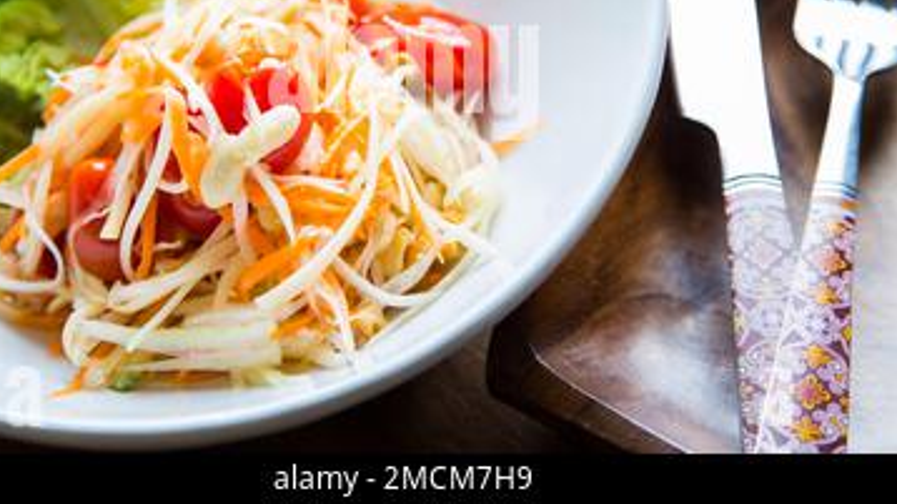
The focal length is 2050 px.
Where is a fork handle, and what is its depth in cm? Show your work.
Pixel: (818, 304)
Edges: (798, 450), (848, 78)
Size in pixels = √((848 - 798)² + (450 - 78)²) = 375 px
Physical size ≈ 9.5 cm
Distance = focal length × physical size / size in pixels = 2050 × 9.5 / 375 = 51.9 cm
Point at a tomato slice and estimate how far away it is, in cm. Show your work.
Pixel: (437, 46)
Edges: (372, 18), (489, 71)
Size in pixels = √((489 - 372)² + (71 - 18)²) = 128 px
Physical size ≈ 3.6 cm
Distance = focal length × physical size / size in pixels = 2050 × 3.6 / 128 = 57.7 cm
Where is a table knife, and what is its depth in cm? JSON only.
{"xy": [727, 73], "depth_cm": 56.3}
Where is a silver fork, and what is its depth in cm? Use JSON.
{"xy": [853, 51], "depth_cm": 57.9}
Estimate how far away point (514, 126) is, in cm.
56.8
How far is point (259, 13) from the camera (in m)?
0.57
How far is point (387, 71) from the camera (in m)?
0.57
